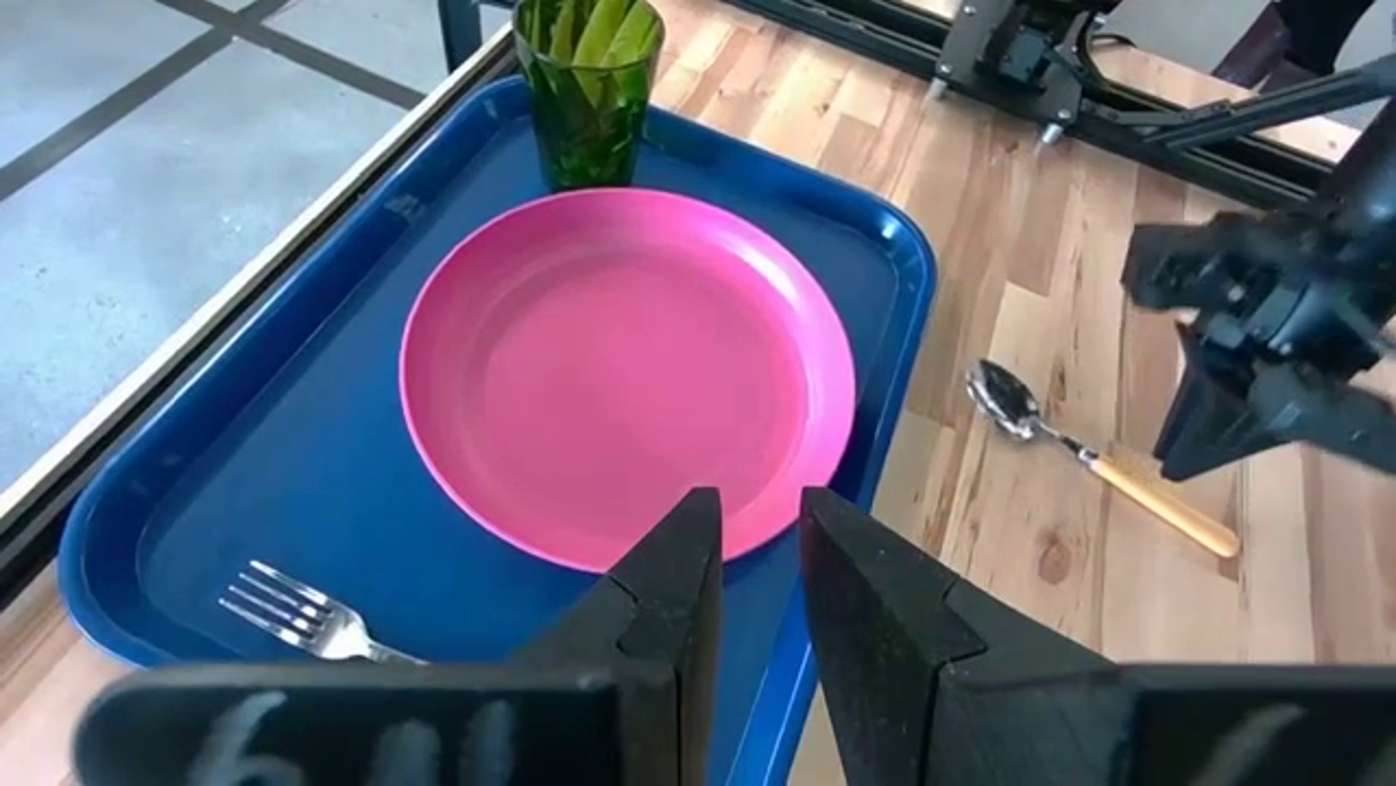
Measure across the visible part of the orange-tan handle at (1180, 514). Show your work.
Real span ≈ 10.0 cm
Edges: (1095, 459), (1238, 552)
Apparent span = √((1238 - 1095)² + (552 - 459)²) = 171 px
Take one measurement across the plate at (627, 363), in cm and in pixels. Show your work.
Real span ≈ 24.9 cm
Edges: (403, 400), (850, 354)
Apparent span = √((850 - 403)² + (400 - 354)²) = 449 px
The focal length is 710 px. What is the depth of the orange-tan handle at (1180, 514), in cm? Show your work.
Depth = focal length × real span / apparent span = 710 × 10.0 / 171 = 41.5 cm
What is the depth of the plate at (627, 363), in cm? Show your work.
Depth = focal length × real span / apparent span = 710 × 24.9 / 449 = 39.4 cm
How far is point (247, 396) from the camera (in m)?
0.382
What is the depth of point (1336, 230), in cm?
30.8
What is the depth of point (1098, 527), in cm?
42.8
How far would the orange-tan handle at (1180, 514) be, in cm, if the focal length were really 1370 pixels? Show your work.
Depth = focal length × real span / apparent span = 1370 × 10.0 / 171 = 80.1 cm
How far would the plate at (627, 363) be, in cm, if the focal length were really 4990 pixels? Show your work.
Depth = focal length × real span / apparent span = 4990 × 24.9 / 449 = 276.7 cm
